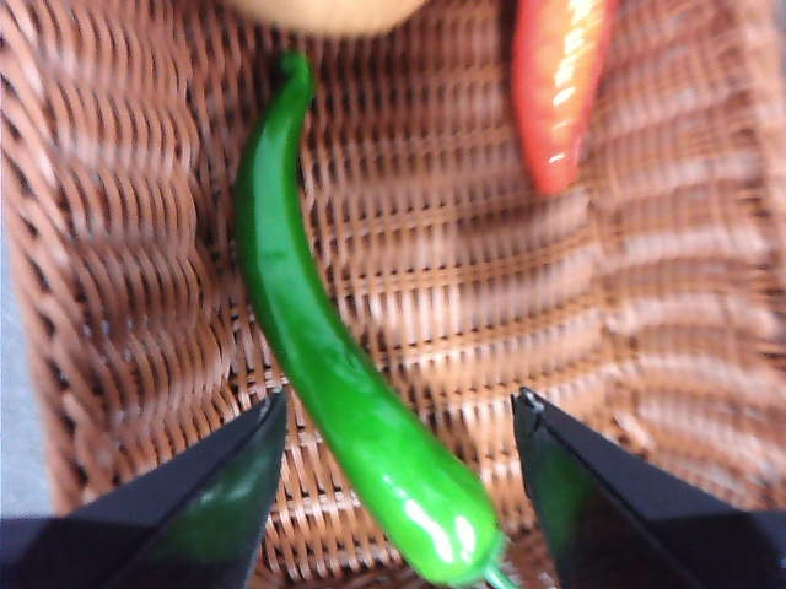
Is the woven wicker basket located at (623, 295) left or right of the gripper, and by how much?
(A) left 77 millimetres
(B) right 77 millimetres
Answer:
(B) right 77 millimetres
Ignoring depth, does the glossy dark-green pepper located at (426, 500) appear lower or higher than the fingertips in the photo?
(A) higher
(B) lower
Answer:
(B) lower
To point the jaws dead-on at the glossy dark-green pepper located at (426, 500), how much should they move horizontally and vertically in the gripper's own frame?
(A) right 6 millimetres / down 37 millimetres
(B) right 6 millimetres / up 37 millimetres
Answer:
(A) right 6 millimetres / down 37 millimetres
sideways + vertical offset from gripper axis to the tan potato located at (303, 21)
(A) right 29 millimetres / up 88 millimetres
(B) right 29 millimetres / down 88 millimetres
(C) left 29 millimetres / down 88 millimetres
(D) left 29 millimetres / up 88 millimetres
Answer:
(D) left 29 millimetres / up 88 millimetres
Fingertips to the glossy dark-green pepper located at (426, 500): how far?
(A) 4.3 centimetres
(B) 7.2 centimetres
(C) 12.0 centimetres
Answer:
(A) 4.3 centimetres
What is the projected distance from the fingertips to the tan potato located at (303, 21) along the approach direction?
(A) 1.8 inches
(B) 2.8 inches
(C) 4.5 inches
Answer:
(B) 2.8 inches
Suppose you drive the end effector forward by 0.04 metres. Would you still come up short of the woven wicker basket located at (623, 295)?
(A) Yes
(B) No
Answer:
(A) Yes
